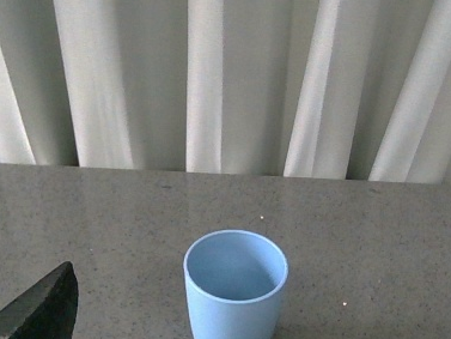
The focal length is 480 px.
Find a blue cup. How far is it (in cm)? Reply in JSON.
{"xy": [236, 268], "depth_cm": 40.9}
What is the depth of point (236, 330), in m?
0.35
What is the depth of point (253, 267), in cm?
40.3
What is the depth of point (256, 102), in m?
0.62
